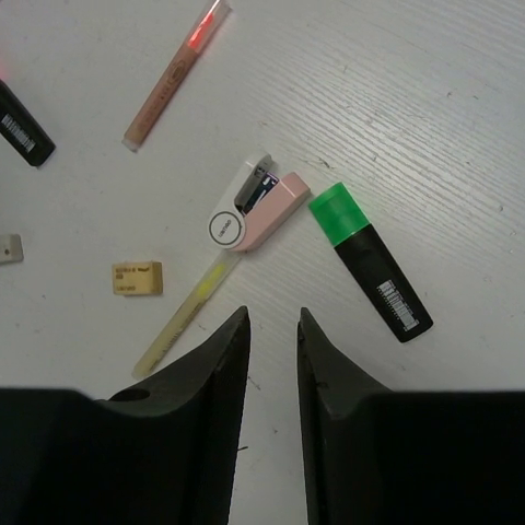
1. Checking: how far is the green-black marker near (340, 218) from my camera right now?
26.1 cm
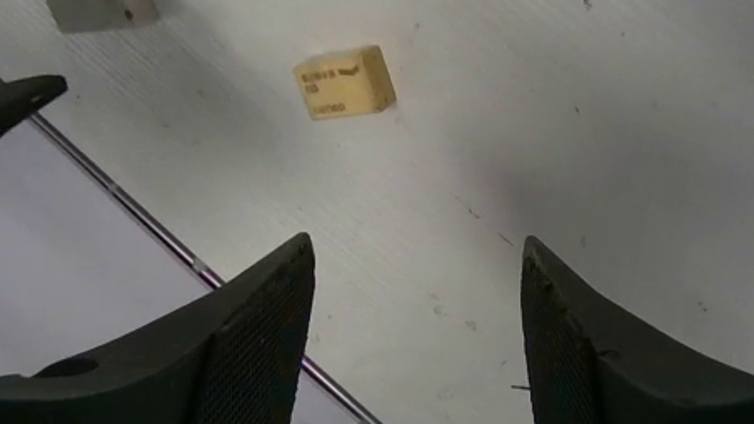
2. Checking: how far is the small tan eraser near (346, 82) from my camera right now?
23.4 cm
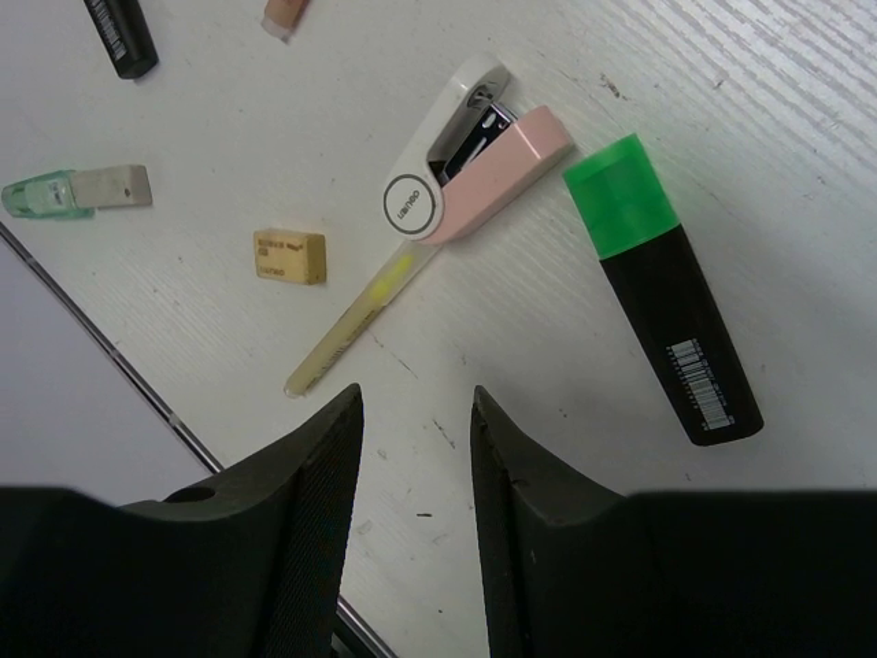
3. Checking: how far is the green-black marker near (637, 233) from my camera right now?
16.8 cm
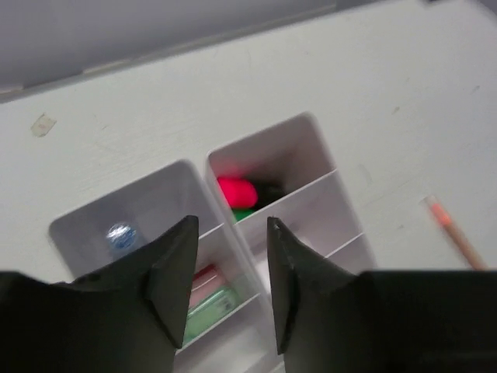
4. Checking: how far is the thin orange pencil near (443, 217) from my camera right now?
36.7 cm
